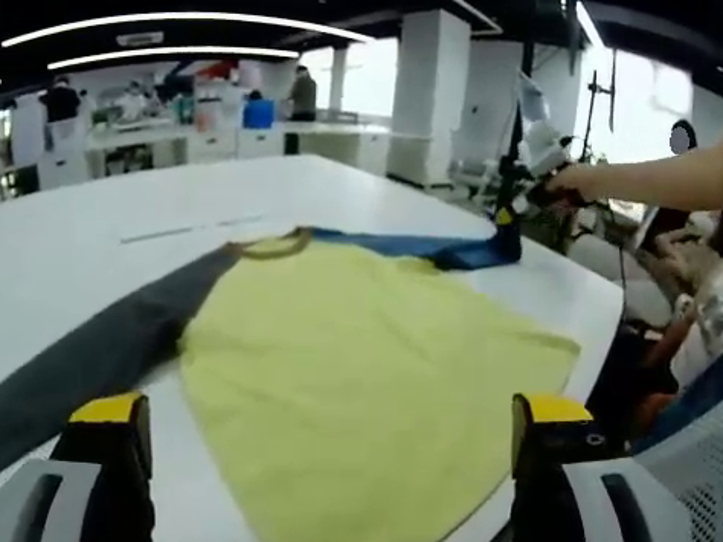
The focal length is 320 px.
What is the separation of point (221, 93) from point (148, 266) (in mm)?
2377

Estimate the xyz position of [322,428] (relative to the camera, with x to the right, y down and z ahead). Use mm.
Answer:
(-26, 115, 216)

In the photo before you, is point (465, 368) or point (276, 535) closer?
point (276, 535)

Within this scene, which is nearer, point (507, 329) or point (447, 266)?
point (507, 329)

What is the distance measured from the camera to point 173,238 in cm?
45.6

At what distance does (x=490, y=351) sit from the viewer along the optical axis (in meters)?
0.31

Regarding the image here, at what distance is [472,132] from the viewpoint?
4445mm

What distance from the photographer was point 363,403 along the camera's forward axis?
0.797 feet

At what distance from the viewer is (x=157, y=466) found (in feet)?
0.51

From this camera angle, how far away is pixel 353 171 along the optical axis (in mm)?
1026

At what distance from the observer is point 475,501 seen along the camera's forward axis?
17.0 centimetres

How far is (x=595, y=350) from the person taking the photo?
32.6 cm

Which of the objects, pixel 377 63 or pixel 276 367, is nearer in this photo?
pixel 276 367

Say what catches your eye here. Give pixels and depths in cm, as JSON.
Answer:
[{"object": "white bench", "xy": [57, 269], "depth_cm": 32.2}]

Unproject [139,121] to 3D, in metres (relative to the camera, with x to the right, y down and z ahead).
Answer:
(-3.479, -2.396, 3.854)

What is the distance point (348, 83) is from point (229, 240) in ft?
19.20

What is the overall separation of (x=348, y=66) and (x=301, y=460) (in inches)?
249.80

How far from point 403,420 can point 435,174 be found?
13.996ft
